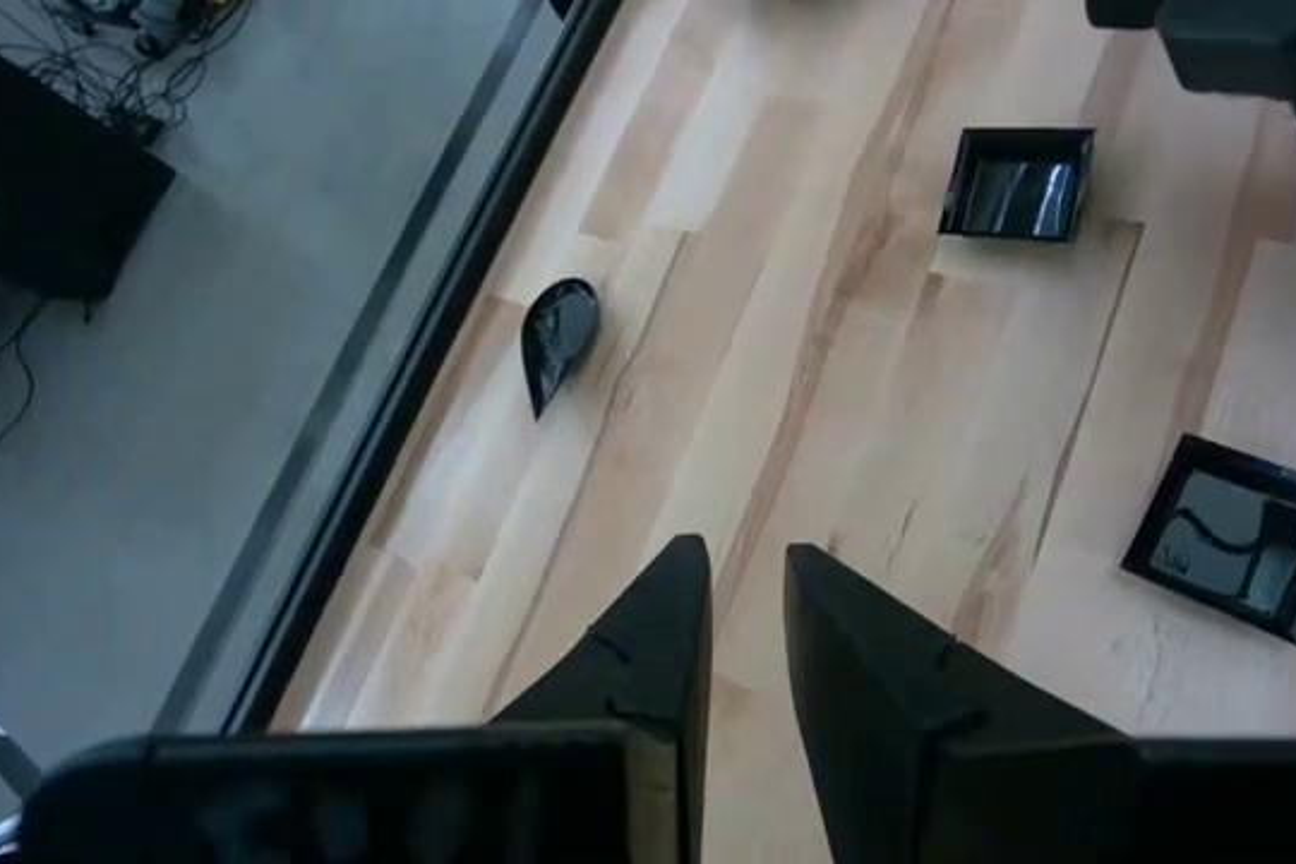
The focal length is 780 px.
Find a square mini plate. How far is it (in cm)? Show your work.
Location: (1246, 529)
Edges: (1213, 605), (1274, 464)
Size in pixels = √((1274 − 1213)² + (605 − 464)²) = 154 px
Physical size ≈ 5.9 cm
Depth = focal length × physical size ÷ size in pixels = 780 × 5.9 ÷ 154 = 29.9 cm
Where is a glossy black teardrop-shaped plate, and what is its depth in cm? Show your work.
Location: (560, 332)
Edges: (526, 376), (590, 287)
Size in pixels = √((590 − 526)² + (376 − 287)²) = 110 px
Physical size ≈ 6.5 cm
Depth = focal length × physical size ÷ size in pixels = 780 × 6.5 ÷ 110 = 46.1 cm
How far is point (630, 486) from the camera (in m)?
0.415
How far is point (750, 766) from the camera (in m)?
0.346
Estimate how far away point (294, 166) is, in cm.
212.3
